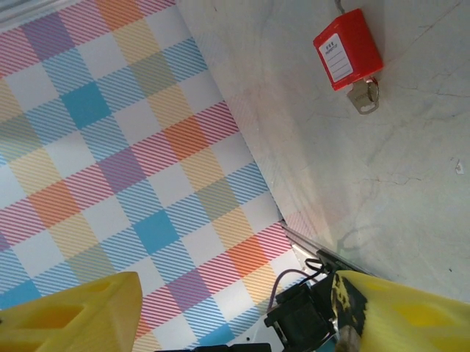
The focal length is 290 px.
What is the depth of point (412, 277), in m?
0.304
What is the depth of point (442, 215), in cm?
22.2
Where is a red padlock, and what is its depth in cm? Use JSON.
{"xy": [349, 48], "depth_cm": 20.0}
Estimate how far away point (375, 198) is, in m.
0.296
